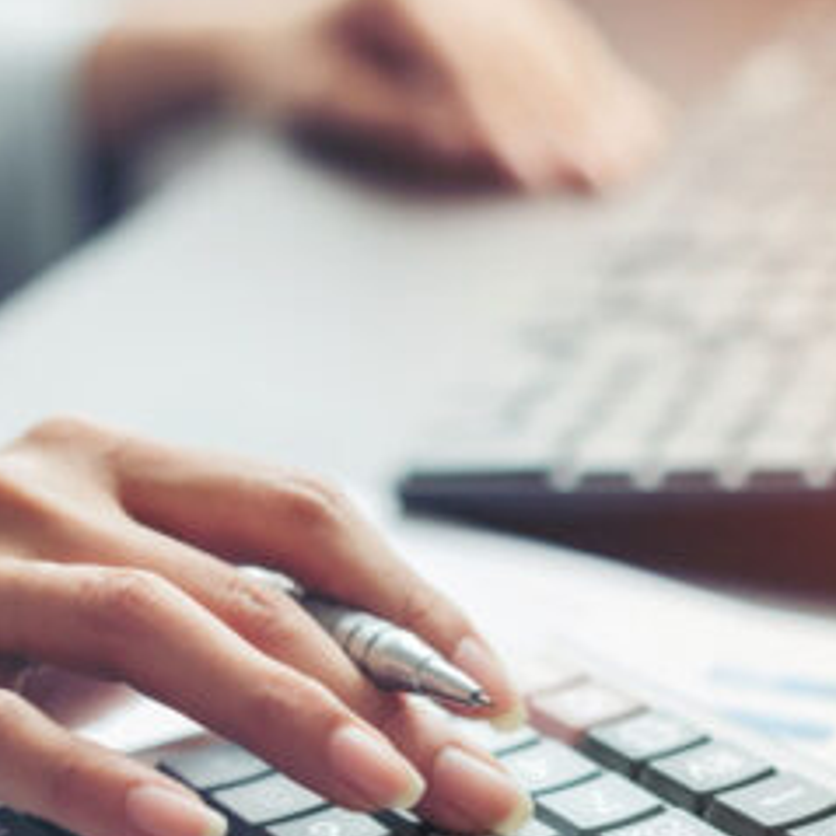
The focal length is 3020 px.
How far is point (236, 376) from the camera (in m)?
0.644
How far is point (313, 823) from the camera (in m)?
0.443
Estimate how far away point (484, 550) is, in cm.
56.9
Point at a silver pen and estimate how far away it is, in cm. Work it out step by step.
Location: (383, 648)
Endpoints: (243, 568), (484, 708)
Apparent span = √((484 − 243)² + (708 − 568)²) = 279 px
True span ≈ 4.3 cm
Distance from the camera = focal length × true span ÷ apparent span = 3020 × 4.3 ÷ 279 = 46.5 cm
